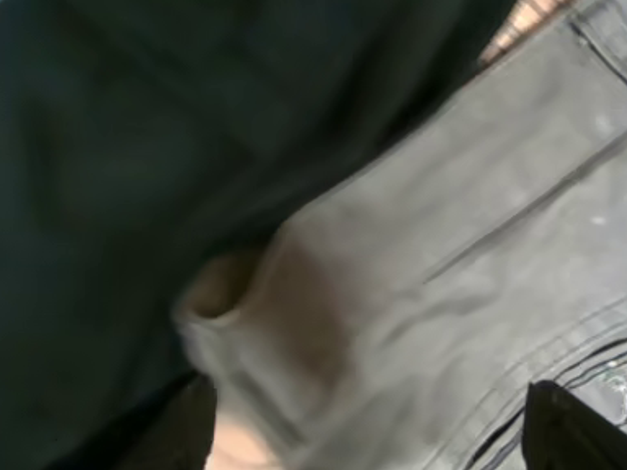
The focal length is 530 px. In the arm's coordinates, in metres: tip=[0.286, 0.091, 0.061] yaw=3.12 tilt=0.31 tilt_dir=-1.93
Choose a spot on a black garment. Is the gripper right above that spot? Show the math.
Black garment: pixel (93, 164)
Spot straight below the gripper: (345, 284)
Offset right in the image ≈ -0.066 m
Offset up in the image ≈ 0.039 m
Image right, in the arm's axes = (cos(yaw), sin(yaw)) = (cos(3.12), sin(3.12)) = (-1.000, 0.022)
Image up, in the arm's axes = (-sin(yaw), cos(yaw)) = (-0.022, -1.000)
Move = offset right × image right + offset up × image up = -0.066 × (-1.000, 0.022) + 0.039 × (-0.022, -1.000) = (0.065, -0.040) m
Target = tip + move = (0.286, 0.091) + (0.065, -0.040) = (0.351, 0.051) m
Length of the move = √(0.065² + (-0.040)²) = 0.076 m
Lined up (within 0.02 m)? 0.076 ≥ 0.02, so no
